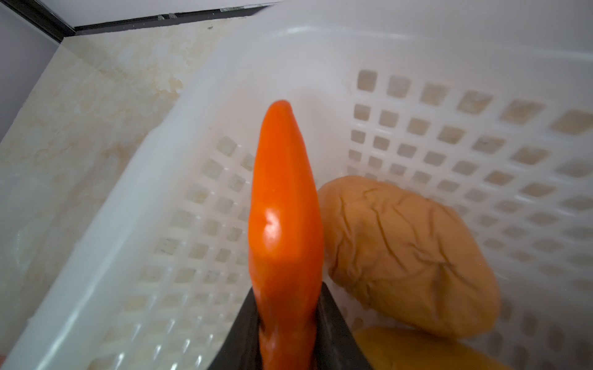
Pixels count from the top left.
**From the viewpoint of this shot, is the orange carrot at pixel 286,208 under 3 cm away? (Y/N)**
N

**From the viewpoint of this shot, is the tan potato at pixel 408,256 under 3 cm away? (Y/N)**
N

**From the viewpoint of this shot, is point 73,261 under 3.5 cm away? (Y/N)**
N

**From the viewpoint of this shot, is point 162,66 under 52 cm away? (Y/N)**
Y

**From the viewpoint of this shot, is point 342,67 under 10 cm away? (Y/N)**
Y

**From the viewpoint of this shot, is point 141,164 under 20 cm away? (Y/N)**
Y

